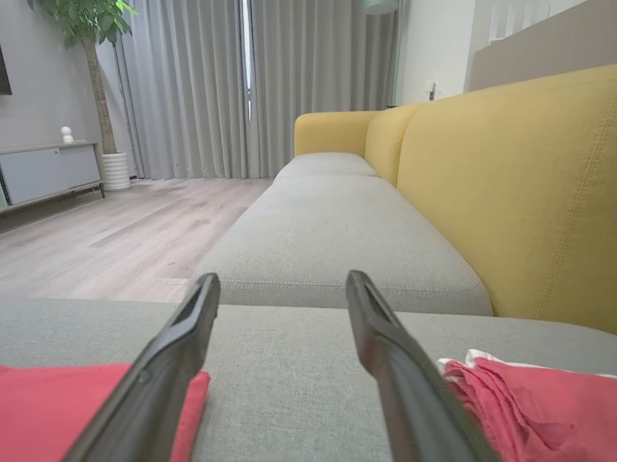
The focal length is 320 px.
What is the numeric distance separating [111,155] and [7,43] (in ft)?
3.474

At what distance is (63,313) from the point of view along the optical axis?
0.374 meters

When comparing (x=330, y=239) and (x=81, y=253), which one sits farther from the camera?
(x=81, y=253)

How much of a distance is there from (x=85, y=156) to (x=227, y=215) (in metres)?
1.415

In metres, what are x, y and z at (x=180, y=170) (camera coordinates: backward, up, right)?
(-3.710, 0.725, -1.519)

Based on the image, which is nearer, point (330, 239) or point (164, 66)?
point (330, 239)

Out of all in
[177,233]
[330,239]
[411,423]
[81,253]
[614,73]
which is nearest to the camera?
[411,423]

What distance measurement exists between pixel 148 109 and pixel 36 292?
2973mm

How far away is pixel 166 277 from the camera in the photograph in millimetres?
1276

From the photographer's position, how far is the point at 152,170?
370.4 centimetres

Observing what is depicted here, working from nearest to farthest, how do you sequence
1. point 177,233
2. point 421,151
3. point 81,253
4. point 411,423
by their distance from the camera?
1. point 411,423
2. point 421,151
3. point 81,253
4. point 177,233

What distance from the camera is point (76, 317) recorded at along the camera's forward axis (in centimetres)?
36.8

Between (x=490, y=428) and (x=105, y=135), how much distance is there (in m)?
3.578

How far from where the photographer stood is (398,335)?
81 millimetres

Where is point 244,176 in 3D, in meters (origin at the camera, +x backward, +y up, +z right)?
(-3.693, 0.637, -0.747)

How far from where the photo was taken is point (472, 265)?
2.198 ft

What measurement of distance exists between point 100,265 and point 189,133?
2567mm

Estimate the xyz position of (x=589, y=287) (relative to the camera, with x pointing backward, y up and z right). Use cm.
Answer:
(-46.7, -8.0, 39.8)

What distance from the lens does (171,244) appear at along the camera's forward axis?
1.634 metres

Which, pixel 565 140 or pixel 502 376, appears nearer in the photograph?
pixel 502 376

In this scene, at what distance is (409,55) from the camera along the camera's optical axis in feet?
8.854

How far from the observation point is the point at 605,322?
47.2 cm

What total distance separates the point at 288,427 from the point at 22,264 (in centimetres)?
178.1
